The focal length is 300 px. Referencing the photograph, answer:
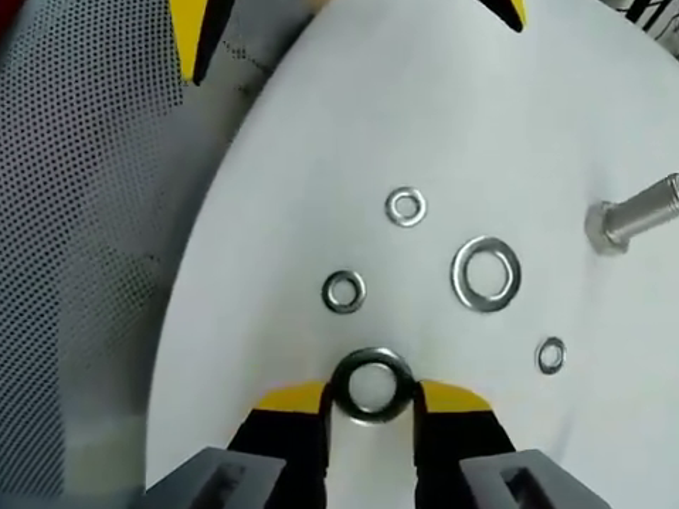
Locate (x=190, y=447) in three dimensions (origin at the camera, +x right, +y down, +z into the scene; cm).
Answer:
(-8.5, 10.7, 12.8)

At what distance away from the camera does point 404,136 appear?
15.0cm

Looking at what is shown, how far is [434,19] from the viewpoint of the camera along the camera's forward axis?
171 mm

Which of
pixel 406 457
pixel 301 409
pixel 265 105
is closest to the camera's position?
pixel 301 409

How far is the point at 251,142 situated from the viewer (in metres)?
0.160

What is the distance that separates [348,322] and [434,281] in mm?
44

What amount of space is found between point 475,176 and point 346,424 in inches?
5.46

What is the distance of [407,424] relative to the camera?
0.120 meters

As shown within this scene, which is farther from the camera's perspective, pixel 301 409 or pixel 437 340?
pixel 437 340

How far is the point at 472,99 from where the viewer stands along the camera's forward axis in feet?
0.498

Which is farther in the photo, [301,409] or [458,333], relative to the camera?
[458,333]

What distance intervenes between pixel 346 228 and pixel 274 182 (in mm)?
47

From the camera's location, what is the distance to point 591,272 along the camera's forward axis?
12.3 centimetres

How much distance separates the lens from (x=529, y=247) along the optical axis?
0.131 metres

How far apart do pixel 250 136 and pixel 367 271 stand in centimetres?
10.3

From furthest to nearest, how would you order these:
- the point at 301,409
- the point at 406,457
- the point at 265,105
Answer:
the point at 265,105
the point at 406,457
the point at 301,409

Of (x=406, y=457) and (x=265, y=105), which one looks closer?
(x=406, y=457)

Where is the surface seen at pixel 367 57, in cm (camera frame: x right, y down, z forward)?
(1.6, -12.9, 16.6)

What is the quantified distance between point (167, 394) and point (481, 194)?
0.658 ft

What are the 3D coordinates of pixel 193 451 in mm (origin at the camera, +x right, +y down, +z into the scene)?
(-83, 109, 127)

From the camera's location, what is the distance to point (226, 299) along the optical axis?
0.467 feet

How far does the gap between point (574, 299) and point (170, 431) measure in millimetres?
235

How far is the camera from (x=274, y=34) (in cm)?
18.0
